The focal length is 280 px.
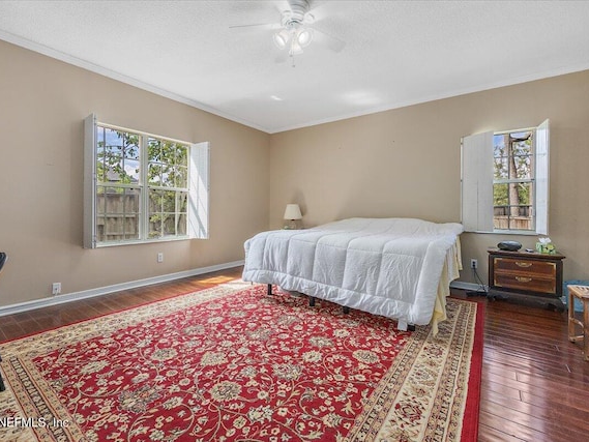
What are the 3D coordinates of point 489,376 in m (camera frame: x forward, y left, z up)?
(1.80, -1.23, -0.98)

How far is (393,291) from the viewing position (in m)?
2.37

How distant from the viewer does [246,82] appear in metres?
3.68

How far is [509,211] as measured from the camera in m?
3.67

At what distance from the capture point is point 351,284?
259 cm

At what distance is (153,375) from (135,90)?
353 cm

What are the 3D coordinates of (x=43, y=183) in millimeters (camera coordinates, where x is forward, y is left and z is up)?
(2877, 2664, 396)

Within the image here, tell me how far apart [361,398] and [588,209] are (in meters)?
3.51

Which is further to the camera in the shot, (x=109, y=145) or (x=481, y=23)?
(x=109, y=145)

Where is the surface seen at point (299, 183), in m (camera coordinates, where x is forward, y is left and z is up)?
(5.46, -0.09, 0.73)

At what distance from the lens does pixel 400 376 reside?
176cm

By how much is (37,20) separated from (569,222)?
5795mm

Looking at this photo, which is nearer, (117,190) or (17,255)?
(17,255)

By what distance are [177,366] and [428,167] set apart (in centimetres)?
397

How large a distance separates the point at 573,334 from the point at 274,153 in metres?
4.98

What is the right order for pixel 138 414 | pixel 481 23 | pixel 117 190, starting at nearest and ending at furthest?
pixel 138 414 → pixel 481 23 → pixel 117 190

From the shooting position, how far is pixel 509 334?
2.42 meters

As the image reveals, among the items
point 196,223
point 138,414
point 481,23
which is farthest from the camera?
point 196,223

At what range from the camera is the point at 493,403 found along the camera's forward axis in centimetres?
154

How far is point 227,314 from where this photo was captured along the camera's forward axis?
2.74m

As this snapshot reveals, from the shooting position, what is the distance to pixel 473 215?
3.71m

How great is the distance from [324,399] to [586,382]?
1.61 metres

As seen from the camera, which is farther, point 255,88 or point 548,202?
point 255,88
